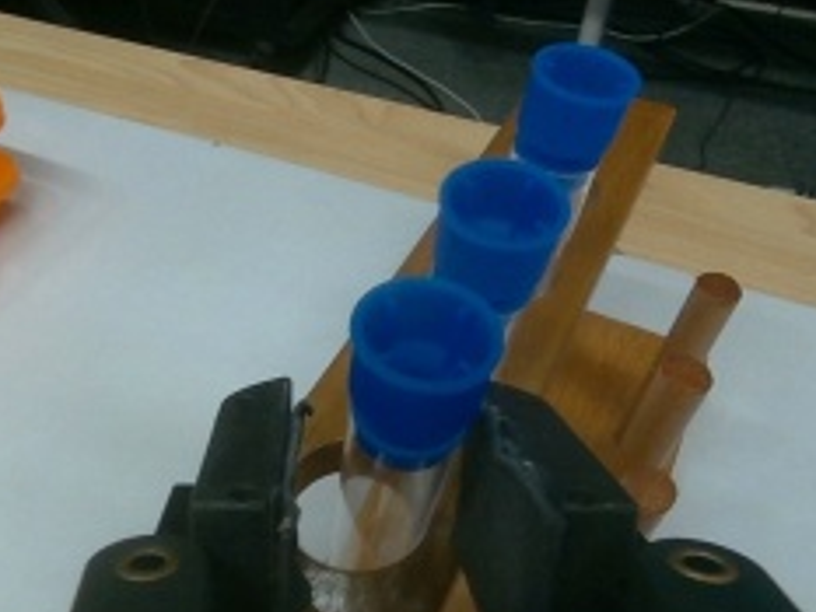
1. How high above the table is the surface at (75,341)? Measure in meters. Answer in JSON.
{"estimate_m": 0.000}
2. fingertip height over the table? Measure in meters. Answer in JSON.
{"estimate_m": 0.092}
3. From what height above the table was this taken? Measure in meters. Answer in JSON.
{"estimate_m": 0.184}
